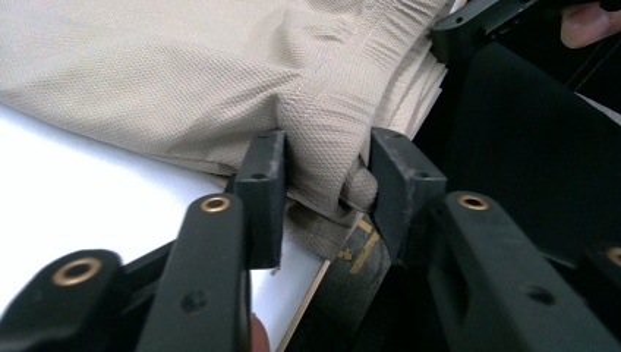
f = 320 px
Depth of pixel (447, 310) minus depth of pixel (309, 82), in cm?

-3.6

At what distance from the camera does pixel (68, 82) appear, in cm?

11.3

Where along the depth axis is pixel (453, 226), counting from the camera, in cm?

6.4

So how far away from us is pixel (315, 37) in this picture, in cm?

12.0

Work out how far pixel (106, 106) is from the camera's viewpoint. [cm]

11.1

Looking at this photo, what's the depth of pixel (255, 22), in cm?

15.6

